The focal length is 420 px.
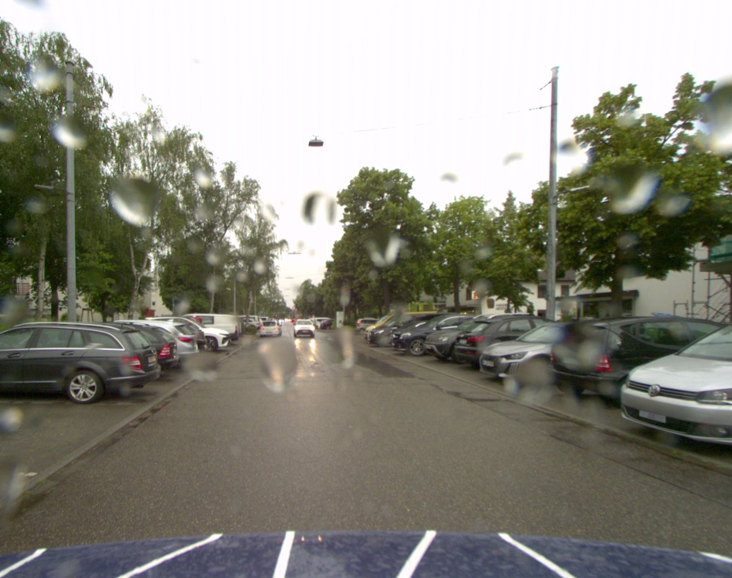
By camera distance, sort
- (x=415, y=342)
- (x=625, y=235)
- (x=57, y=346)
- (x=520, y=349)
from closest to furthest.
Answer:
(x=57, y=346)
(x=520, y=349)
(x=415, y=342)
(x=625, y=235)

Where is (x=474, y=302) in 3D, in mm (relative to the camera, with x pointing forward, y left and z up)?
(56404, -13016, -1850)

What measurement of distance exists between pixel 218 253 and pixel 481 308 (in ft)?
110

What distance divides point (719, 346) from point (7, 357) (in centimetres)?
1128

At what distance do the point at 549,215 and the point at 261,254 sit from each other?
82.1 ft

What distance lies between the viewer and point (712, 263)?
23239 mm

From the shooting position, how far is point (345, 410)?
7.36 metres

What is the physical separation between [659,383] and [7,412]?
33.0 feet

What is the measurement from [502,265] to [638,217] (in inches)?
411

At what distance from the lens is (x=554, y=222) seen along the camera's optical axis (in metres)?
17.5

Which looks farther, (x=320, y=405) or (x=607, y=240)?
(x=607, y=240)

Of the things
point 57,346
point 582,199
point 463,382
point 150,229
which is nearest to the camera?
point 57,346

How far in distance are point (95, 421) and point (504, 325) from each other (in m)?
11.0

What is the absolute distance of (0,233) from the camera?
59.0 feet

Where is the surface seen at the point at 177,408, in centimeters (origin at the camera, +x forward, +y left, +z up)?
(729, 362, -228)

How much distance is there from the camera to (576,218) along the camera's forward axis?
1853cm

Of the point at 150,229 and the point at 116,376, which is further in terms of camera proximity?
the point at 150,229

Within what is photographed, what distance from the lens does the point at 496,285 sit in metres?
35.1

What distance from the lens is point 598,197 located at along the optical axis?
18675 mm

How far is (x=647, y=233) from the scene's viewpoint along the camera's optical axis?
17.5 meters

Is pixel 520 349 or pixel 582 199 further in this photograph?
pixel 582 199

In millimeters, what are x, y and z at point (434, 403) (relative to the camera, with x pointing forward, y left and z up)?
(8533, -1277, -2315)

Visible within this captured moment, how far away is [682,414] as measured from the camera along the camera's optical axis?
5544mm
